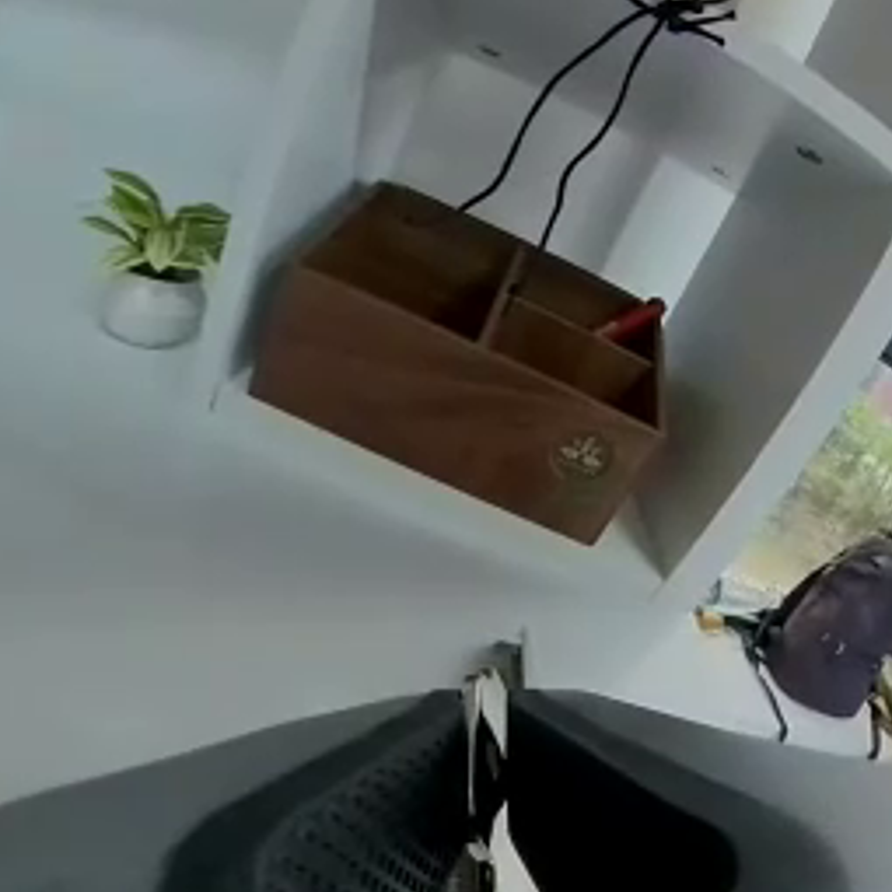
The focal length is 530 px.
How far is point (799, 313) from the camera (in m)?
0.25
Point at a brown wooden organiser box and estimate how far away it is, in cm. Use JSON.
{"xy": [418, 334], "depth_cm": 22.9}
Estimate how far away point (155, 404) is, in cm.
22.6
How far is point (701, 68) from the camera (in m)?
0.19
